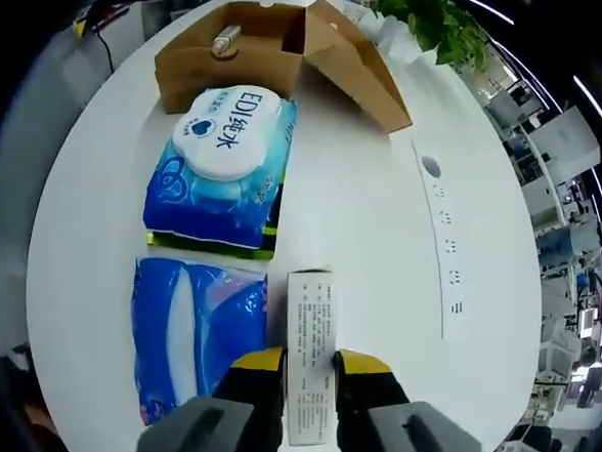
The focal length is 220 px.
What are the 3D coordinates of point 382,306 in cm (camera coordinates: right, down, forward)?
(8.1, 7.9, 19.2)

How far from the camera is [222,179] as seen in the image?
0.420 feet

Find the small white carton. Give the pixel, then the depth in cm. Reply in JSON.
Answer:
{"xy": [310, 342], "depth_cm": 10.5}

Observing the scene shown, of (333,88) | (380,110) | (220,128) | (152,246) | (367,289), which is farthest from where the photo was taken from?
(333,88)

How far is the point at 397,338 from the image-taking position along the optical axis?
0.606 ft

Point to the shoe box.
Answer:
(282, 45)

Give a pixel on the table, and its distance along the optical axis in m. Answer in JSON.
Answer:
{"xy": [383, 250], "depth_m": 0.213}

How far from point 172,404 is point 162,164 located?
15.7cm

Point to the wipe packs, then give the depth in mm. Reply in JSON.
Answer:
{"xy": [220, 158], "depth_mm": 128}

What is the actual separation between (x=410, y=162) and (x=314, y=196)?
0.165 m

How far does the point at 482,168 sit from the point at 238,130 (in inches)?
20.38

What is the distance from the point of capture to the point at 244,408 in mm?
49

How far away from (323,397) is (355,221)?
16.5cm

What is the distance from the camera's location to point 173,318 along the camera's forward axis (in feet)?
0.331

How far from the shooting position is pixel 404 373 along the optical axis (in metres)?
0.173

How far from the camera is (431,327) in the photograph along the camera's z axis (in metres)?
0.198

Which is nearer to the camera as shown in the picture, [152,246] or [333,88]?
[152,246]

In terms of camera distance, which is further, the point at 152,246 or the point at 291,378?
the point at 152,246

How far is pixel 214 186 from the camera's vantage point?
0.421ft

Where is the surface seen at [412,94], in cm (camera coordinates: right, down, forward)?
(23.3, -29.5, 36.2)

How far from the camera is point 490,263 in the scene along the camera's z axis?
10.44 inches
